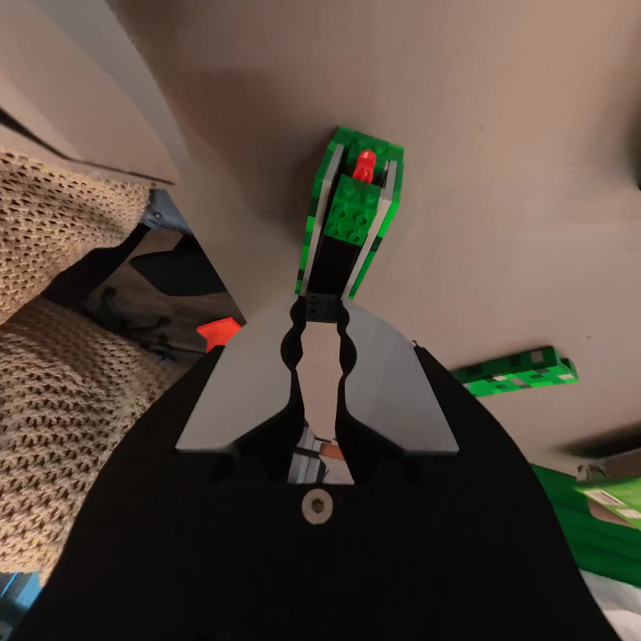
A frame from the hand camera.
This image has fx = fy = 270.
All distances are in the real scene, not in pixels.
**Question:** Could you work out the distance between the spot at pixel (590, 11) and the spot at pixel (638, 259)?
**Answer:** around 120 millimetres

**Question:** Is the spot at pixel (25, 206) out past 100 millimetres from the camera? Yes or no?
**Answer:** yes

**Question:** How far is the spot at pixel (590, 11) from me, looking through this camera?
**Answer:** around 84 millimetres

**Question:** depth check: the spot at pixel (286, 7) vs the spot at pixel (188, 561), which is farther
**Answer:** the spot at pixel (286, 7)

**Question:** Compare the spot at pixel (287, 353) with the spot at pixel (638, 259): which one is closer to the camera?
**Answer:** the spot at pixel (287, 353)

